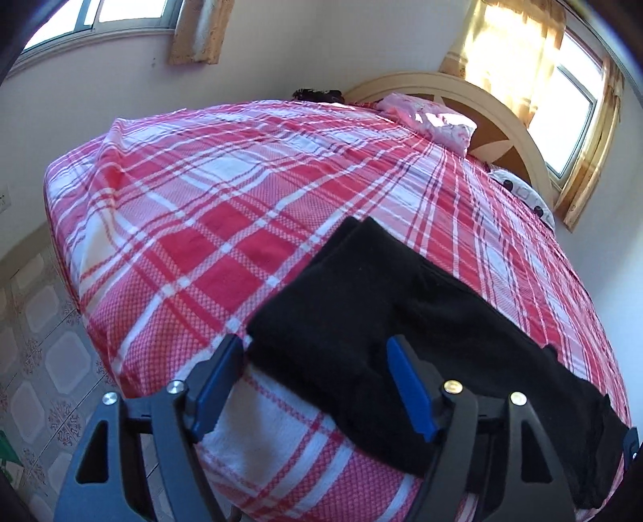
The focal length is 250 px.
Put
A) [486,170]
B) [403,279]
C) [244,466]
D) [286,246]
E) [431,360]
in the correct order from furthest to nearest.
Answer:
[486,170], [286,246], [403,279], [431,360], [244,466]

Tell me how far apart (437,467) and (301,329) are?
0.250 feet

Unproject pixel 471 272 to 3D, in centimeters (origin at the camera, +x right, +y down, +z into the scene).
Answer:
(17.1, -0.3, 22.9)

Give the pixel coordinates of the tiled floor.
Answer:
(44, 341)

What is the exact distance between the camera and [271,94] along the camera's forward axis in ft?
4.772

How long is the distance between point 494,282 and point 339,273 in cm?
22.9

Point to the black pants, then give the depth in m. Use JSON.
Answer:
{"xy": [362, 313], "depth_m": 0.121}

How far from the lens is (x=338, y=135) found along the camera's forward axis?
442mm

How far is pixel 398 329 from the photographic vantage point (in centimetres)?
12.9

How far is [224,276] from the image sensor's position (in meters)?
0.141

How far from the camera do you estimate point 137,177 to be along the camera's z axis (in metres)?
0.179

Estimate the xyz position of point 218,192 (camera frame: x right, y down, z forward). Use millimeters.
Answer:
(-82, -70, 191)

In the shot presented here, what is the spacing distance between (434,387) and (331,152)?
349 millimetres

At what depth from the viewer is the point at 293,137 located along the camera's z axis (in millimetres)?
339

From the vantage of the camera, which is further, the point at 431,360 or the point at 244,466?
the point at 431,360

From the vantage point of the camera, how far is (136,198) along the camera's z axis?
16.1 centimetres

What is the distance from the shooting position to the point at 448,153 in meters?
0.933

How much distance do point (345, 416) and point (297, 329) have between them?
47 mm

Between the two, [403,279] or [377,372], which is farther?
[403,279]
